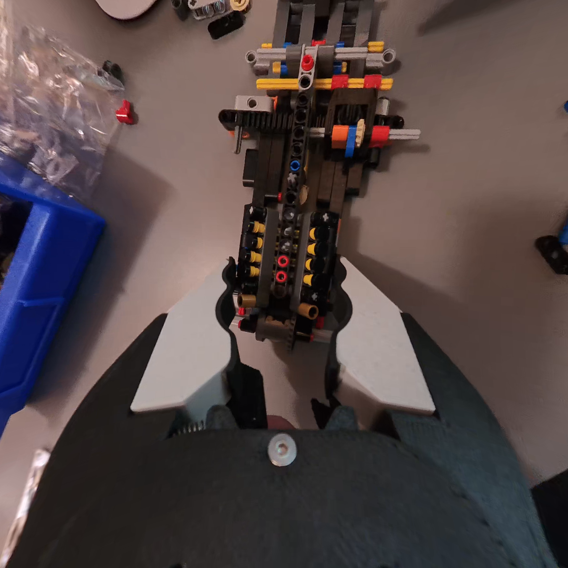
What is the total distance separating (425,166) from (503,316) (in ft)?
0.32

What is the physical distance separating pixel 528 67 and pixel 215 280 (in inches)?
7.84

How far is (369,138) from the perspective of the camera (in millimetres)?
123

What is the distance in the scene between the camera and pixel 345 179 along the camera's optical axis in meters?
0.14

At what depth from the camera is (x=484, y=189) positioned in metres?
0.13

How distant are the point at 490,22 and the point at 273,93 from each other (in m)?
0.12

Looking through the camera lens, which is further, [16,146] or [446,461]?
[16,146]

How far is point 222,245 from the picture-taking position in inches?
6.59

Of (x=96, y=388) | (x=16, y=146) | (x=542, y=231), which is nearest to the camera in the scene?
(x=96, y=388)

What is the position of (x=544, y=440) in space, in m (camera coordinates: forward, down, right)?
(0.134, 0.088, 0.147)

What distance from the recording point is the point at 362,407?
0.07 metres

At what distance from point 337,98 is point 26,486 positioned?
39.6cm

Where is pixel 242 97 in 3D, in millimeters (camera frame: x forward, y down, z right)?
(137, -107, -24)

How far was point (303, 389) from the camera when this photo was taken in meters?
0.16

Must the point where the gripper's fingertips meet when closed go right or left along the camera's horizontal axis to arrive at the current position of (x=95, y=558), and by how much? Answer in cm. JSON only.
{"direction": "left", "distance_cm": 2.9}

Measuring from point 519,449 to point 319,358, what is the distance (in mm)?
122

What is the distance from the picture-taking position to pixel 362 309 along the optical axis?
93 millimetres

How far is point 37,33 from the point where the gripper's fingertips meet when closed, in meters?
0.25

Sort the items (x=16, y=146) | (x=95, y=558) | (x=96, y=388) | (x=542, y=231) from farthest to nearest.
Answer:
(x=16, y=146)
(x=542, y=231)
(x=96, y=388)
(x=95, y=558)

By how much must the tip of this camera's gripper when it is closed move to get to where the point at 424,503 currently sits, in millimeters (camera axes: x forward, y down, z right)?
(-109, 54, 25)

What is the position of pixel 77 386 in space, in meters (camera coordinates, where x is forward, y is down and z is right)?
(0.200, 0.086, -0.173)

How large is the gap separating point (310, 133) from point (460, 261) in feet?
0.37

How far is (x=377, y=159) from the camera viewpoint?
134mm

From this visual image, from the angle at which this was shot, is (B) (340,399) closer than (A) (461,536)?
No

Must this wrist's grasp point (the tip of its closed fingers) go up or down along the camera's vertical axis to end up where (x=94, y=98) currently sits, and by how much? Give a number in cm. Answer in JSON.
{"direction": "up", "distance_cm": 12.1}

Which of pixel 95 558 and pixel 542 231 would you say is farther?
pixel 542 231

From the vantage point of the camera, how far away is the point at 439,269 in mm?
141
